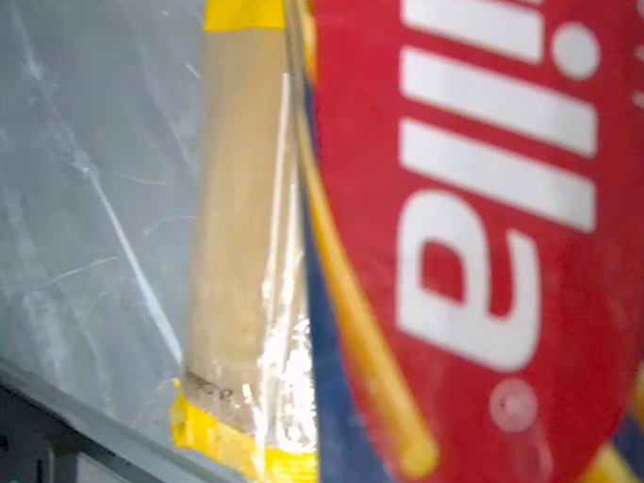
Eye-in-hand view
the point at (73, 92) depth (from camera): 32.6 cm.
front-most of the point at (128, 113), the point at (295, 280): The point at (295, 280).
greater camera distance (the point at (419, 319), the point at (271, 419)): The point at (271, 419).
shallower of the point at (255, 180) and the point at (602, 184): The point at (602, 184).
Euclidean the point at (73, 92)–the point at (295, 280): 18.1 cm.
